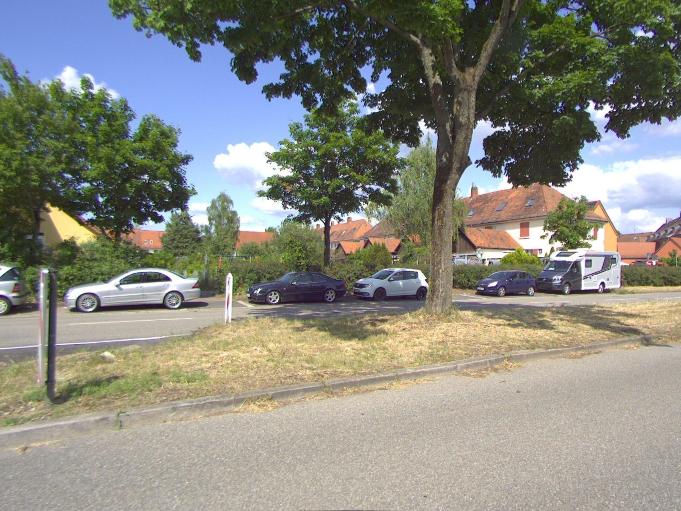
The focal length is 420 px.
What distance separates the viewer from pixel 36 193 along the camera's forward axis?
53.3 ft

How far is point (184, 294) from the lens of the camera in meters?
16.0

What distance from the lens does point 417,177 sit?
126 ft

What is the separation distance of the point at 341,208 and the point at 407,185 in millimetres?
14572

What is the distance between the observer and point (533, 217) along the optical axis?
136 ft

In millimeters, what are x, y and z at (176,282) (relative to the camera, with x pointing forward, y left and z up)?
(15834, 6134, -978)

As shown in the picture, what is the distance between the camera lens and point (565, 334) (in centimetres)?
758

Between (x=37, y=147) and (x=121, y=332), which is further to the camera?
(x=37, y=147)

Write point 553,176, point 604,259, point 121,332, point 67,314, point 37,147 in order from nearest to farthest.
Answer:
point 121,332 → point 553,176 → point 67,314 → point 37,147 → point 604,259

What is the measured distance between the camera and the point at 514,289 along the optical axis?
87.0 ft

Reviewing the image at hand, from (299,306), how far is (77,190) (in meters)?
11.3

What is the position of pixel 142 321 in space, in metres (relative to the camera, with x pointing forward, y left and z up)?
(10.39, 4.86, -1.55)

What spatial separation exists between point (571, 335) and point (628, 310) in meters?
5.46

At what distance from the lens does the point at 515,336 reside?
23.3 ft

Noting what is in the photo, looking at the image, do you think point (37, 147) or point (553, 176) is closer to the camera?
point (553, 176)

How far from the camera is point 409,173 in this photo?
38.8m

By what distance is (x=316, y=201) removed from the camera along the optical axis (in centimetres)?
2182

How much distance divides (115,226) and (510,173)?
1589cm

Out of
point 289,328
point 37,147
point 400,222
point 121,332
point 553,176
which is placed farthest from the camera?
point 400,222

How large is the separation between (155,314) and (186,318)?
2.02 metres

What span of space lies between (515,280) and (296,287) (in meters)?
13.9

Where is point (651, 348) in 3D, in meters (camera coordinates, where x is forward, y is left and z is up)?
(7.18, -5.44, -1.56)
